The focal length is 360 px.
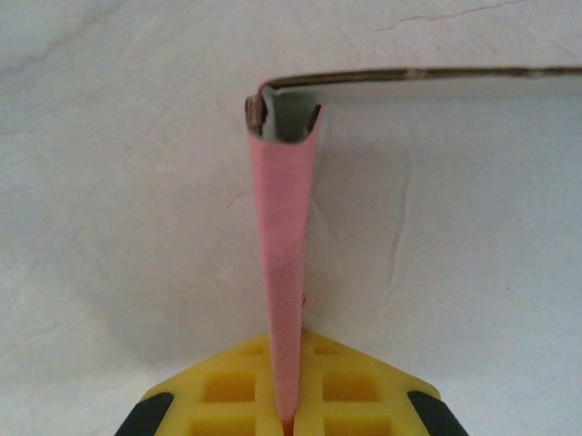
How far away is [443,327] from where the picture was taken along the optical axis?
0.125m

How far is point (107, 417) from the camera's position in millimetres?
107

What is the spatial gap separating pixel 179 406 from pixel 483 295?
11.2 cm

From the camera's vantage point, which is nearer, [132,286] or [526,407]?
[132,286]

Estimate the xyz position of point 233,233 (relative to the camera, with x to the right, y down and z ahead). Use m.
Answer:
(-0.016, 0.005, 0.111)

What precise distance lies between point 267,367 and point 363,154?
7.3 centimetres

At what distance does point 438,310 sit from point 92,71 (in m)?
0.134

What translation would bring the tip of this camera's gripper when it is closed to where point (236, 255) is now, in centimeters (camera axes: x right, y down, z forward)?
(-1.6, -2.4, 1.9)

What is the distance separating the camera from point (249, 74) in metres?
0.110

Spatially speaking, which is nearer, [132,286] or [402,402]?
[402,402]

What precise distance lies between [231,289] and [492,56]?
120 mm

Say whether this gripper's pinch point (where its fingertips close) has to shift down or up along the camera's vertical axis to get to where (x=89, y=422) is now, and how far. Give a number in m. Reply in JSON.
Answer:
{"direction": "down", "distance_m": 0.026}

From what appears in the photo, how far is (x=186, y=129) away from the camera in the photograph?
0.107 m

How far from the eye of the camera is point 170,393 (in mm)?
63

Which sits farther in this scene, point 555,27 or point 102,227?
point 555,27

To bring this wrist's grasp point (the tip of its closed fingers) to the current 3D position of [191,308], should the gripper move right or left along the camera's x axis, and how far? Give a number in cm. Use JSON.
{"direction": "left", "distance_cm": 3.0}

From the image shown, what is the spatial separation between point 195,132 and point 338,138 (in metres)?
0.044

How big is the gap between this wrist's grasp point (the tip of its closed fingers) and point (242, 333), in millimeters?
25

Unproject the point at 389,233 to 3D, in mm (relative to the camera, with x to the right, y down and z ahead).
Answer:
(35, 5, 120)

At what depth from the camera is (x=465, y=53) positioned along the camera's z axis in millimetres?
122

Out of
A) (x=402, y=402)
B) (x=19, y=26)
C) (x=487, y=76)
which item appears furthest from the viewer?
(x=487, y=76)

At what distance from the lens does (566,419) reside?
13.5 cm

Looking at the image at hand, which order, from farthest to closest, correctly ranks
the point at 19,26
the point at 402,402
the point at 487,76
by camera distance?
1. the point at 487,76
2. the point at 19,26
3. the point at 402,402

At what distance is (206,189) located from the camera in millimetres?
109

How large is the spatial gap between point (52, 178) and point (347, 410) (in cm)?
9.8

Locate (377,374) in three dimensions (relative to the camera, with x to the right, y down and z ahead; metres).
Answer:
(0.018, 0.030, 0.069)

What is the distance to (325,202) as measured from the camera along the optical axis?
0.115 meters
